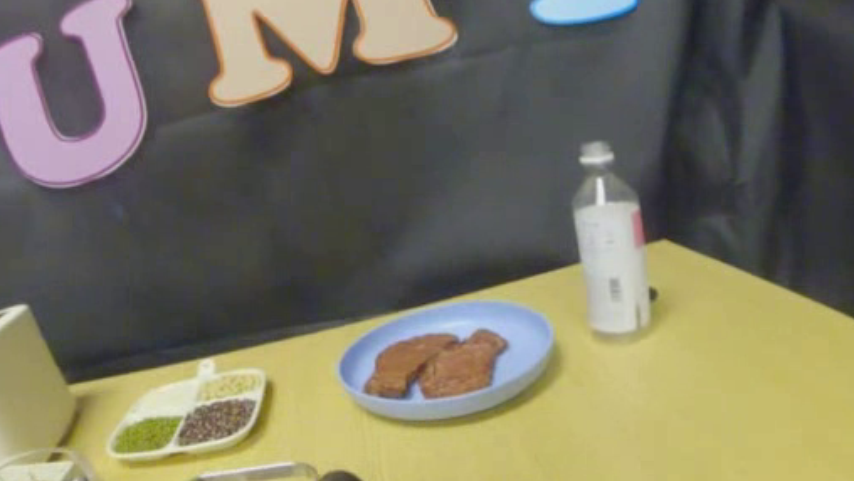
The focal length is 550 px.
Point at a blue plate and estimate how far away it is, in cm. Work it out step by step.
Position in the image: (513, 320)
Edge pixels: (341, 382), (554, 340)
Size in pixels = √((554 − 341)² + (382 − 340)²) = 217 px
Real size ≈ 20.0 cm
Distance from the camera = focal length × real size / size in pixels = 550 × 20.0 / 217 = 50.7 cm
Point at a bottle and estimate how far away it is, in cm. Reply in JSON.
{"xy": [609, 211], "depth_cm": 42.8}
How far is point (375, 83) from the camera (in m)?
0.708
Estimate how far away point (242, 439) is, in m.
0.459
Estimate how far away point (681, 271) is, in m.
0.613
